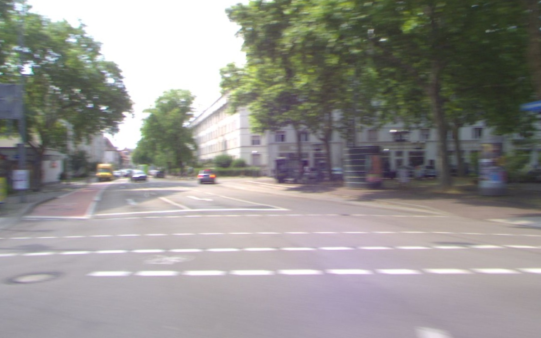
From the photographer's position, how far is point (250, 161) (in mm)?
75657

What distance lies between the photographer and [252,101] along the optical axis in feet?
129

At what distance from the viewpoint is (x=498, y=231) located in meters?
11.3

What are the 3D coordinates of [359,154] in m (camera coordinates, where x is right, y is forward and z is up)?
(5.89, 29.41, 0.92)

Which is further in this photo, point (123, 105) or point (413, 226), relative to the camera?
point (123, 105)

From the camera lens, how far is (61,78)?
43.6m

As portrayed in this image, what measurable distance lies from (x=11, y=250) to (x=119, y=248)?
220cm

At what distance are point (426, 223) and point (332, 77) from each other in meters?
20.1

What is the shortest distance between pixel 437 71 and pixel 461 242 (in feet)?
49.7

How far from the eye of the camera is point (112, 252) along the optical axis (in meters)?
8.52

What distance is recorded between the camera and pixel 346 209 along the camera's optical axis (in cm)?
1748

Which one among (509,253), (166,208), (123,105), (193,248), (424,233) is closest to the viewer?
(509,253)

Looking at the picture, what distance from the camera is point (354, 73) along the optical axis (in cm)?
3598

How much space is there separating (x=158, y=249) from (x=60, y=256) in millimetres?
1722

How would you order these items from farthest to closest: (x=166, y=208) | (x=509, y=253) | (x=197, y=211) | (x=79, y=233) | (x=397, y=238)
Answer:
(x=166, y=208) → (x=197, y=211) → (x=79, y=233) → (x=397, y=238) → (x=509, y=253)

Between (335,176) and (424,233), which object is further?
(335,176)

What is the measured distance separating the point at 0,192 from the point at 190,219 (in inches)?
279

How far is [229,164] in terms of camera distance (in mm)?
72546

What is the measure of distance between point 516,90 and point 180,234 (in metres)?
21.0

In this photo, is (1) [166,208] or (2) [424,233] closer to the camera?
(2) [424,233]

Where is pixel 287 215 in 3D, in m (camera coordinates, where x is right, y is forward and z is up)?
(0.59, 14.80, -1.48)

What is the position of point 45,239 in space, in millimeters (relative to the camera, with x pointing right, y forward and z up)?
(-5255, 10652, -1587)

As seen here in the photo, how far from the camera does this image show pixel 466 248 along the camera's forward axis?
823cm
